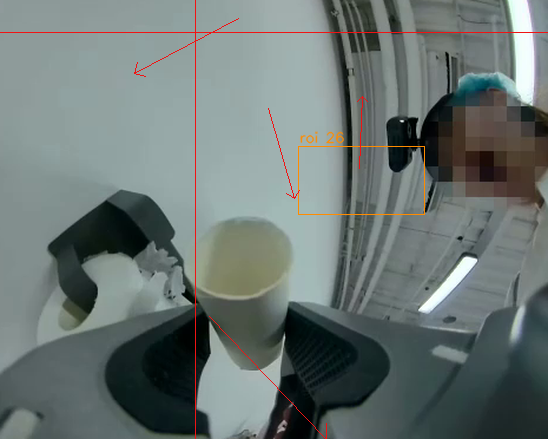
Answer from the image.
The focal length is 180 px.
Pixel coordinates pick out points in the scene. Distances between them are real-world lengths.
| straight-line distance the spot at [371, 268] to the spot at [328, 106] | 2.13 meters |
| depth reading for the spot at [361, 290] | 2.64 meters |
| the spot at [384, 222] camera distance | 1.78 meters |
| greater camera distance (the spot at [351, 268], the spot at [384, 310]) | the spot at [384, 310] |
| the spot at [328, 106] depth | 0.86 meters |
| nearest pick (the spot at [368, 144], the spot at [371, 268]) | the spot at [368, 144] |
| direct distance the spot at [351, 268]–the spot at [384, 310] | 1.74 meters |
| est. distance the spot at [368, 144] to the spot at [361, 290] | 2.22 meters |
